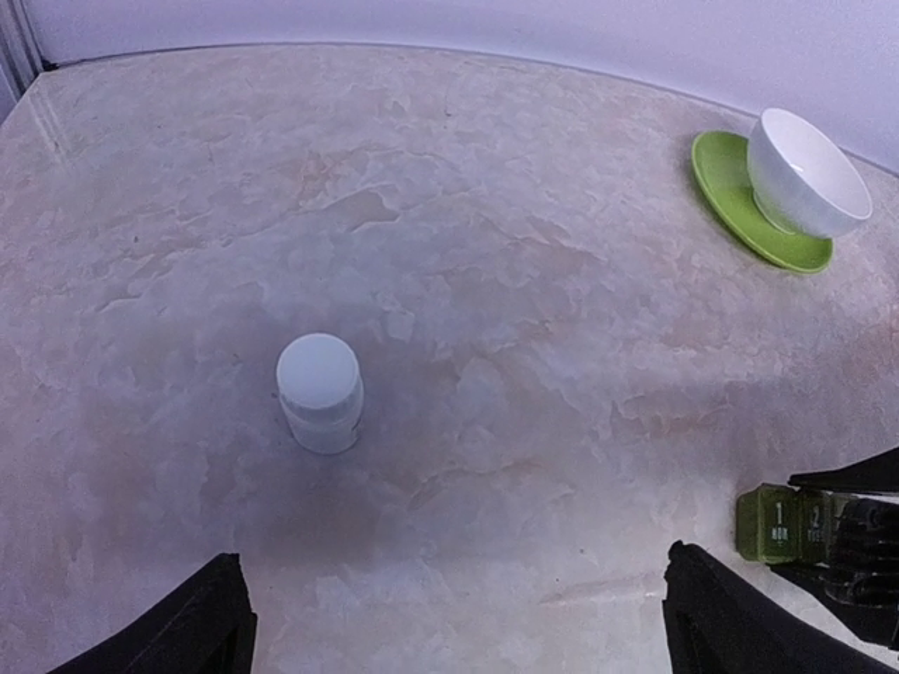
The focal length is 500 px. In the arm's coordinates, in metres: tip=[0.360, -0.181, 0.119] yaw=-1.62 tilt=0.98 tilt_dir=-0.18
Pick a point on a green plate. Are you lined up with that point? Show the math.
Green plate: at (719, 153)
Where the gripper would land if lowered straight down: (406, 586)
Error right in the picture ≈ 0.248 m
Error up in the picture ≈ 0.305 m
Picture right, in the arm's axes = (cos(yaw), sin(yaw)) = (cos(-1.62), sin(-1.62)) = (-0.049, -0.999)
Picture up, in the arm's axes = (-sin(yaw), cos(yaw)) = (0.999, -0.049)
Move = error right × picture right + error up × picture up = 0.248 × (-0.049, -0.999) + 0.305 × (0.999, -0.049) = (0.293, -0.263) m
Goal = tip + move = (0.360, -0.181) + (0.293, -0.263) = (0.653, -0.444) m
Distance to move = √(0.293² + (-0.263)²) = 0.394 m
Lined up (within 0.02 m)? 0.394 ≥ 0.02, so no
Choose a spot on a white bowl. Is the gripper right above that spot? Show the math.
White bowl: at (809, 193)
Where the gripper would land if lowered straight down: (406, 586)
Error right in the picture ≈ 0.263 m
Error up in the picture ≈ 0.217 m
Picture right, in the arm's axes = (cos(yaw), sin(yaw)) = (cos(-1.62), sin(-1.62)) = (-0.049, -0.999)
Picture up, in the arm's axes = (-sin(yaw), cos(yaw)) = (0.999, -0.049)
Move = error right × picture right + error up × picture up = 0.263 × (-0.049, -0.999) + 0.217 × (0.999, -0.049) = (0.204, -0.273) m
Goal = tip + move = (0.360, -0.181) + (0.204, -0.273) = (0.564, -0.454) m
Distance to move = √(0.204² + (-0.273)²) = 0.341 m
Lined up (within 0.02 m)? 0.341 ≥ 0.02, so no
